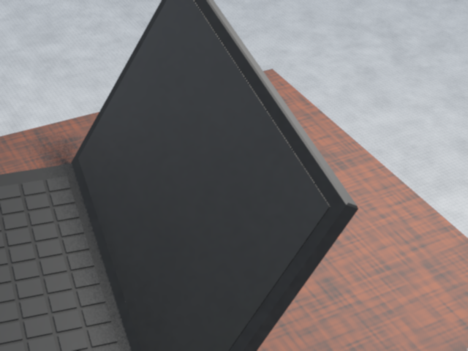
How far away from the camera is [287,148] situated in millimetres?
513

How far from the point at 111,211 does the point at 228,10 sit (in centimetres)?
178.7

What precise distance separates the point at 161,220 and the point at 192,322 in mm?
88

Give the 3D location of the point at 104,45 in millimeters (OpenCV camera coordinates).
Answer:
(-307, -307, 2228)

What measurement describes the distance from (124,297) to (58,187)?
5.73 inches

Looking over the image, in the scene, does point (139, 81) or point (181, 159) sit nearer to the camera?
point (181, 159)

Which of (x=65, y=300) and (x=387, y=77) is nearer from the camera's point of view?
(x=65, y=300)

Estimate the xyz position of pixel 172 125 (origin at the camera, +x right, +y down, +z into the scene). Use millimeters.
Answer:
(-41, -34, 631)

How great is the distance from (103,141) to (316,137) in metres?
0.200

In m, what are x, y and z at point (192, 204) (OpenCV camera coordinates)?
(-0.025, 0.018, 0.580)

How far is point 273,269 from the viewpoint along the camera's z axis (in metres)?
0.492

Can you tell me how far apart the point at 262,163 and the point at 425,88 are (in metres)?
1.642

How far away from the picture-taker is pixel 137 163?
65.8 centimetres

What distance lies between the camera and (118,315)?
2.027 feet

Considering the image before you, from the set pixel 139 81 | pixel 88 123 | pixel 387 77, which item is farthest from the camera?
pixel 387 77

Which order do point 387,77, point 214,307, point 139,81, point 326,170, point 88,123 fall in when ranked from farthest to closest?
point 387,77 > point 88,123 > point 139,81 > point 214,307 > point 326,170

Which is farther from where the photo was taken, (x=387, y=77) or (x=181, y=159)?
(x=387, y=77)

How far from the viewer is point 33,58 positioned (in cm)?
216.7

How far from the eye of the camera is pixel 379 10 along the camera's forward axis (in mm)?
2424

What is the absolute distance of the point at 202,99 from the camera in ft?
1.988

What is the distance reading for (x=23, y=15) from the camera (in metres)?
2.345

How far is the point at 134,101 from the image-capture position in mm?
692

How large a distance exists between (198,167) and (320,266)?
5.73 inches
